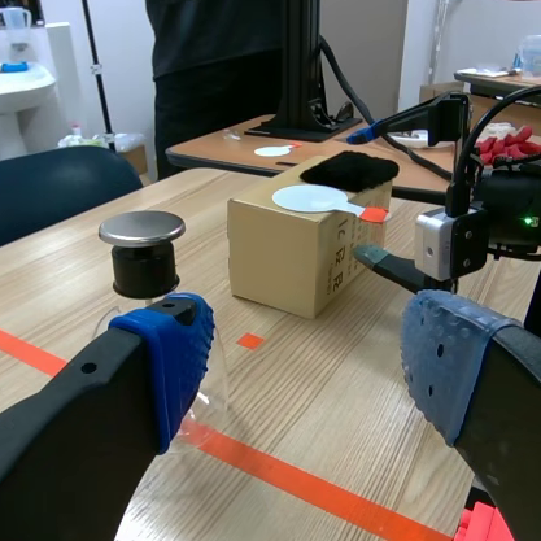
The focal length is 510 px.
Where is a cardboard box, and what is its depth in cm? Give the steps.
Location: (293, 261)
Endpoints: (246, 192), (339, 292)
Size in pixels = sqrt((339 - 246)**2 + (292 - 192)**2) = 137 px
Actual size ~ 13.4 cm
Distance = focal length * actual size / size in pixels = 510 * 13.4 / 137 = 49.9 cm
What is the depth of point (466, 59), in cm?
293.3
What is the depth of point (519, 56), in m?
2.231
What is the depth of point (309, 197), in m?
0.480
